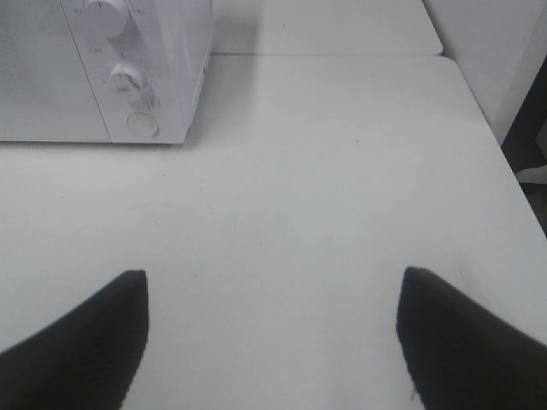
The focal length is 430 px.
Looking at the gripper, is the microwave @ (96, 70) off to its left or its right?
Left

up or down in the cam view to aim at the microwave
Up

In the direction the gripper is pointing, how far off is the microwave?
~38.5 centimetres

